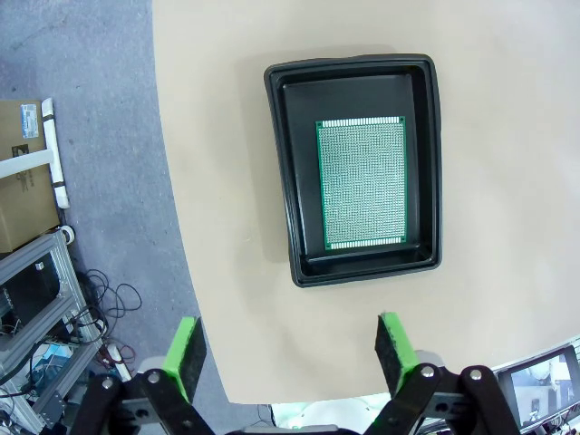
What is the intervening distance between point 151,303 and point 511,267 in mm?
1405

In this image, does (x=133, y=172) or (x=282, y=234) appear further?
(x=133, y=172)

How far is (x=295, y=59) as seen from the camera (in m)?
0.257

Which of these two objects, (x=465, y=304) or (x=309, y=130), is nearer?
(x=309, y=130)

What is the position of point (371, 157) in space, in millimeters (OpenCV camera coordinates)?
(71, -57, 281)

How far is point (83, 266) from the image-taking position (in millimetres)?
1316

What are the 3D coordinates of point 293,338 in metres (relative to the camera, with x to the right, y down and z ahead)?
(0.002, 0.129, 0.347)

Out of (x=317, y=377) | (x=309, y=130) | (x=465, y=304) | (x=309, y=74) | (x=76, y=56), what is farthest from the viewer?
(x=76, y=56)

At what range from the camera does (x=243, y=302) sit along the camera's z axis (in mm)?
333

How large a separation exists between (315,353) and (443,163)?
247 mm

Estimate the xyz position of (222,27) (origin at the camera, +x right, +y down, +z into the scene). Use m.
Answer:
(-0.061, -0.171, 0.248)

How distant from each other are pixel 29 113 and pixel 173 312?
1092mm

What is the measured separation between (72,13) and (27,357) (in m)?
1.387

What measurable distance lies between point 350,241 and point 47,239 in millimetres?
1298

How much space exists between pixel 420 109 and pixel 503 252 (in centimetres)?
19.0

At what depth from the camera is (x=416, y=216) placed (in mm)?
296

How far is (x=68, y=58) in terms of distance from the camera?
39.91 inches

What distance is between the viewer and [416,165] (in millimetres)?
281

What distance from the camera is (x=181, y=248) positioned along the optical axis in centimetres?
126.5

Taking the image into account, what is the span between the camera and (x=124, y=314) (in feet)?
4.565

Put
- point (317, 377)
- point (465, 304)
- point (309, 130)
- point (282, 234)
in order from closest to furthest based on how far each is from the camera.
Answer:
point (309, 130) → point (282, 234) → point (465, 304) → point (317, 377)

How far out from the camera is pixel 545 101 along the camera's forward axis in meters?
0.256
